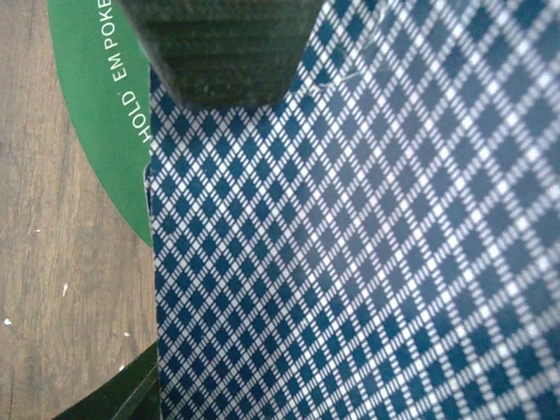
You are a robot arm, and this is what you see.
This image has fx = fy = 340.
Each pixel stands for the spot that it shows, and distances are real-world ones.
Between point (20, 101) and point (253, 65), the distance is 12 in.
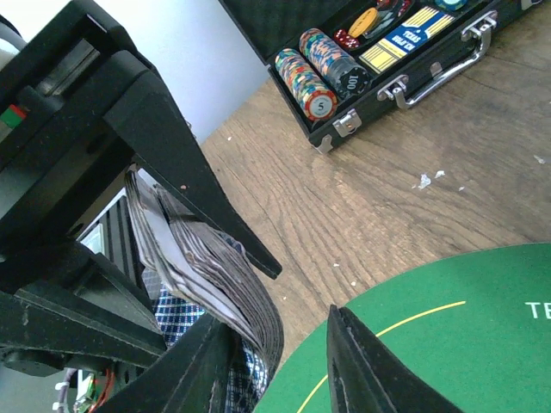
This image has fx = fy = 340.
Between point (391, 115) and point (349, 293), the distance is 8 in.
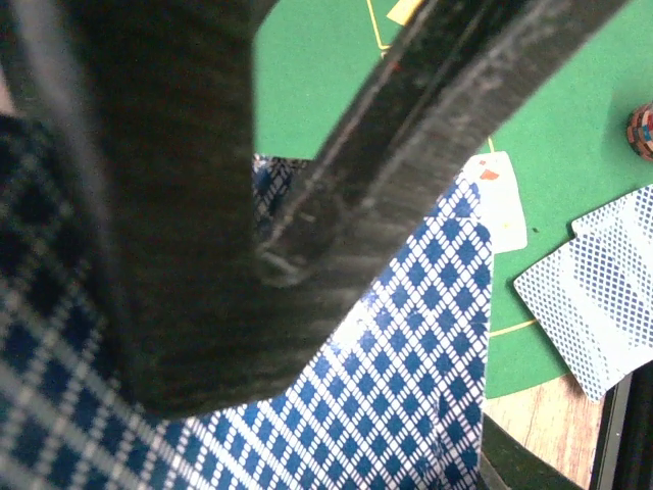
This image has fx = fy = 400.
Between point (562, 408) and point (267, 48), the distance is 11 in.
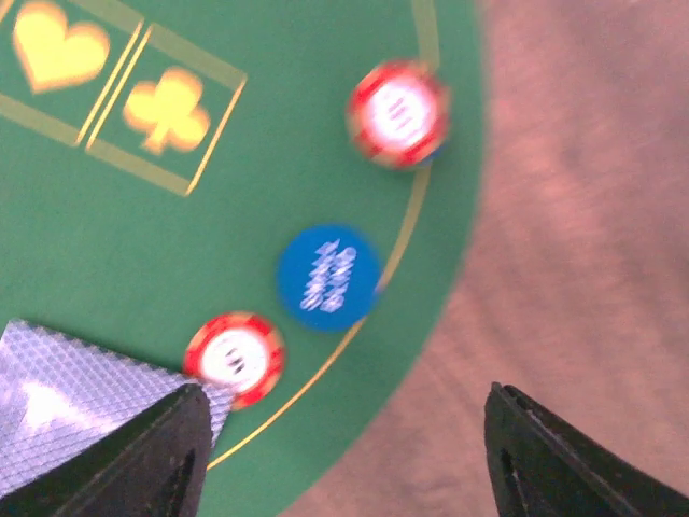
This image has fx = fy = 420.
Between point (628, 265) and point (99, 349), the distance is 12 in.
